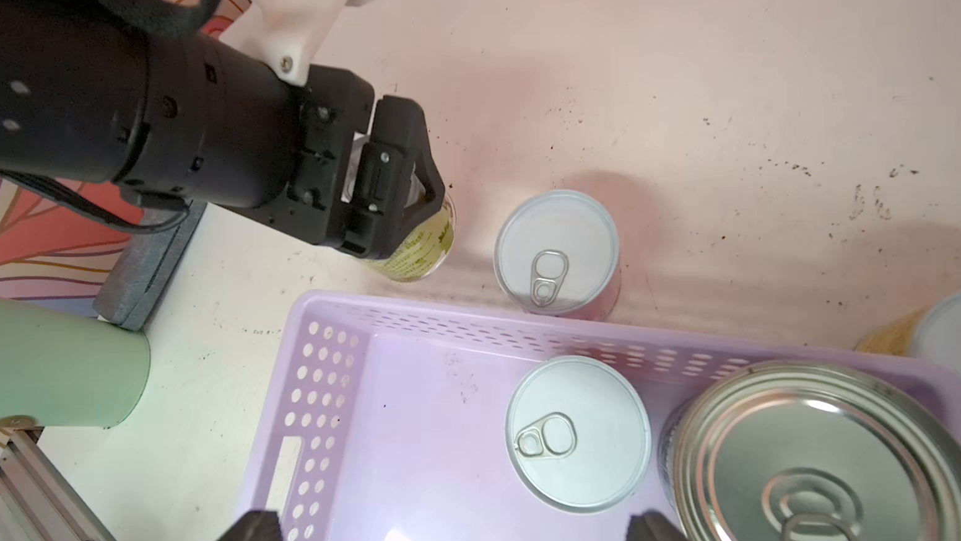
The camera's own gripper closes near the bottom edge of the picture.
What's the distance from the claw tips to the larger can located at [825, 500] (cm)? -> ~13.6 centimetres
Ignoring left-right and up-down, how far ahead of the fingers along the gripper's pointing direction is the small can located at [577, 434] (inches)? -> ~4.2 inches
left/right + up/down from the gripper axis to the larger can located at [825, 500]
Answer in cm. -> right 12.6 centimetres and down 3.5 centimetres
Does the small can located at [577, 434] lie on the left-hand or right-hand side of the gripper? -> right
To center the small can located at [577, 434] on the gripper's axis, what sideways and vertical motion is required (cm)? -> right 6.1 centimetres and down 7.3 centimetres
